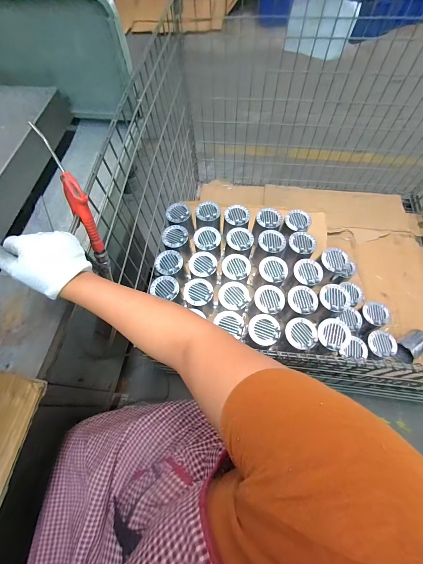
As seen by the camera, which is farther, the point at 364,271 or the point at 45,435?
the point at 364,271

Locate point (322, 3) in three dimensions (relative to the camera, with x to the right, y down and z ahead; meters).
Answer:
(0.332, -0.836, 0.790)

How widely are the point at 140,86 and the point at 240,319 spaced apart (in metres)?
0.646

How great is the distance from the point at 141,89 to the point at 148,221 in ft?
1.066

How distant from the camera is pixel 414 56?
876 millimetres

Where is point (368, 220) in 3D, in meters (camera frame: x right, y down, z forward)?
(0.790, -0.309, 1.327)

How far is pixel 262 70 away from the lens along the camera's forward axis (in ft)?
3.146

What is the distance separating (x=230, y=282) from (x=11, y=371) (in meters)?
0.537

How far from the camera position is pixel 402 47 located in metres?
0.861

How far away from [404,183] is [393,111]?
1.448ft

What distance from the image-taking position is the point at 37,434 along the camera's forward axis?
2.285 feet

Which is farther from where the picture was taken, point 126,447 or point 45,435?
point 45,435

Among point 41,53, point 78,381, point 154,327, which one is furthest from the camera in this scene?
point 78,381

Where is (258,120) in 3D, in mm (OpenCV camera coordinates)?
(198, -686, 1120)

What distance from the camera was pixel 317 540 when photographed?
123mm

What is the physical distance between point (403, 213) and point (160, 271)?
127.7cm

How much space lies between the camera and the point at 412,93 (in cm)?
97.9

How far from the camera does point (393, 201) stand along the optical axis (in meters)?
1.373

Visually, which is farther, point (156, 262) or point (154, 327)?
point (156, 262)

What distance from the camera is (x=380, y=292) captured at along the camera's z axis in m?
1.160

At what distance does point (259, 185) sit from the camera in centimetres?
145.6

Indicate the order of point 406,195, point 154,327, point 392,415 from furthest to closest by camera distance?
point 406,195 > point 392,415 > point 154,327

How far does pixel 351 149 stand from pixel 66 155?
1175 mm
